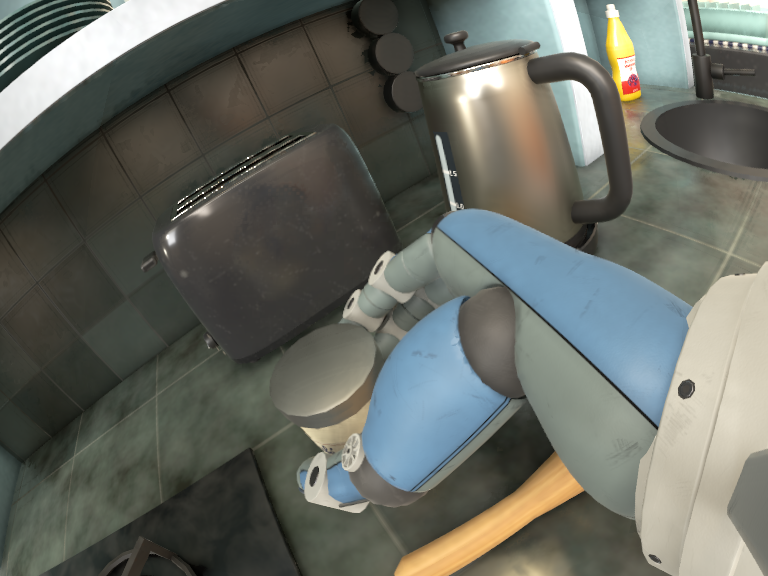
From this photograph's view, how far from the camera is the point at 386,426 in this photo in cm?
12.9

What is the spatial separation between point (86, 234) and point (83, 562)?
1.422ft

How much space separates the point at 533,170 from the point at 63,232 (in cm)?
60.2

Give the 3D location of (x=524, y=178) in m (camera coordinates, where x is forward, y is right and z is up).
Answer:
(0.306, 0.122, 0.095)

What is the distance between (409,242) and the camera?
20.29 inches

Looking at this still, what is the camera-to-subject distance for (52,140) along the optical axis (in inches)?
10.67

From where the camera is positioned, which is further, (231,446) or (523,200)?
(231,446)

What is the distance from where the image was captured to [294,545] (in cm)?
23.6

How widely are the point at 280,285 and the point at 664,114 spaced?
76.2 cm

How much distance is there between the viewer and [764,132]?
1.483 ft

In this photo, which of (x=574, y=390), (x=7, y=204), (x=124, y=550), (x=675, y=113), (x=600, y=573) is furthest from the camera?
(x=675, y=113)

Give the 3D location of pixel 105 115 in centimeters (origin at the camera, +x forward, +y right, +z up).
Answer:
(35.2, -34.6, 21.5)

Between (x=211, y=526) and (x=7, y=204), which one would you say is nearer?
(x=211, y=526)

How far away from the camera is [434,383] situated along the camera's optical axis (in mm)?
117

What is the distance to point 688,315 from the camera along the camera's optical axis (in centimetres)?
7.1

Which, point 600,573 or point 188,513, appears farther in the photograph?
point 188,513

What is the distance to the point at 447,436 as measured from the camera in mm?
119

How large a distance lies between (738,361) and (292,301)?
40.4 cm

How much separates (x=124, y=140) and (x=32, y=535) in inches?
23.60

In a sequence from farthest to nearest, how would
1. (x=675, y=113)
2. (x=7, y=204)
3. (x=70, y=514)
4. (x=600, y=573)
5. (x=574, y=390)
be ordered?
(x=675, y=113)
(x=7, y=204)
(x=70, y=514)
(x=600, y=573)
(x=574, y=390)

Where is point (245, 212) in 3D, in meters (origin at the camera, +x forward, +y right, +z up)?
(0.357, -0.138, 0.075)

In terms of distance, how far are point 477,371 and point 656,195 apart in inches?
17.44

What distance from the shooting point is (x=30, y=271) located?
39.6cm
